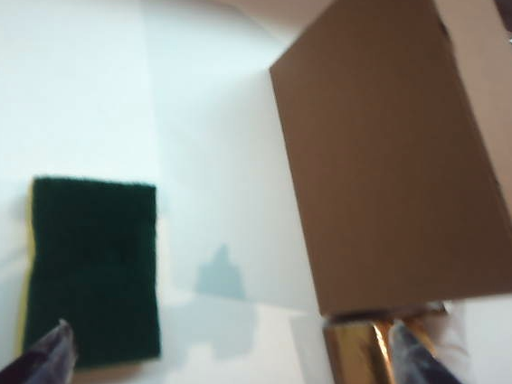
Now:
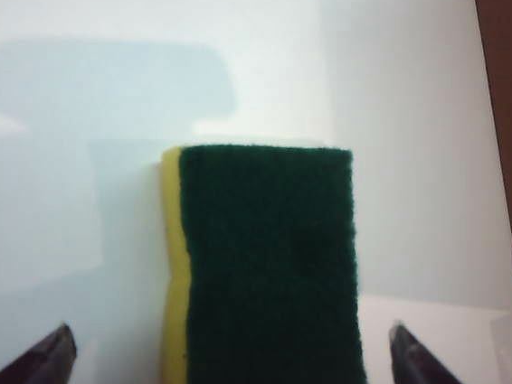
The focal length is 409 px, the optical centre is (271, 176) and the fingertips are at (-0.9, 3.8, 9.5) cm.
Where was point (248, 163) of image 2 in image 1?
[81, 189]
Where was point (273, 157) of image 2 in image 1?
[99, 187]
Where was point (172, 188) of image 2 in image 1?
[29, 205]
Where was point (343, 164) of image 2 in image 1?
[150, 194]
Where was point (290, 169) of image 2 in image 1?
[111, 195]
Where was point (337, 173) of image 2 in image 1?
[146, 199]
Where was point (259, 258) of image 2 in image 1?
[85, 249]
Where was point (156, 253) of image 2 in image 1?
[20, 252]
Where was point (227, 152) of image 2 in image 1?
[66, 181]
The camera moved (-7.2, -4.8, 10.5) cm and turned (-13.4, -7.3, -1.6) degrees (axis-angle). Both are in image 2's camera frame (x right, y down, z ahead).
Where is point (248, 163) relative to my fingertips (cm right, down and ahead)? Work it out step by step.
In image 1: (81, 189)
Lens distortion: small
With the camera's turn undone = (81, 189) rotated by (13.4, 7.3, 1.6) degrees = (139, 89)
Shift in x = 139 - 248 = -109 px
Pixels from centre = 139 - 271 = -132 px
Depth = (focal length * move right - pixels from centre * move ahead) / shift = (409 * (-7.2) - (-132) * 10.5) / (-109) = (-2944.8 - (-1386)) / (-109) = -1558.8 / (-109) = 14.3 cm
Right of the camera = (x - centre x) * depth / focal length = (248 - 271) * 14.3 / 409 = -0.8 cm
Down from the camera = (y - centre y) * depth / focal length = (163 - 176) * 14.3 / 409 = -0.5 cm
Offset = (right, down, depth) - fingertips = (-0.8, -0.5, 14.3) - (-0.9, 3.8, 9.5) = (0.1, -4.3, 4.8) cm
Between the fingers? no
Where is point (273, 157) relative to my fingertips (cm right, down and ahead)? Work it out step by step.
In image 1: (99, 187)
Lens distortion: small
With the camera's turn undone = (99, 187) rotated by (13.4, 7.3, 1.6) degrees = (156, 88)
Shift in x = 156 - 273 = -117 px
Pixels from centre = 156 - 271 = -115 px
Depth = (focal length * move right - pixels from centre * move ahead) / shift = (409 * (-7.2) - (-115) * 10.5) / (-117) = (-2944.8 - (-1207.5)) / (-117) = -1737.3 / (-117) = 14.8 cm
Right of the camera = (x - centre x) * depth / focal length = (273 - 271) * 14.8 / 409 = 0.1 cm
Down from the camera = (y - centre y) * depth / focal length = (157 - 176) * 14.8 / 409 = -0.7 cm
Offset = (right, down, depth) - fingertips = (0.1, -0.7, 14.8) - (-0.9, 3.8, 9.5) = (1.0, -4.5, 5.3) cm
Between the fingers? no
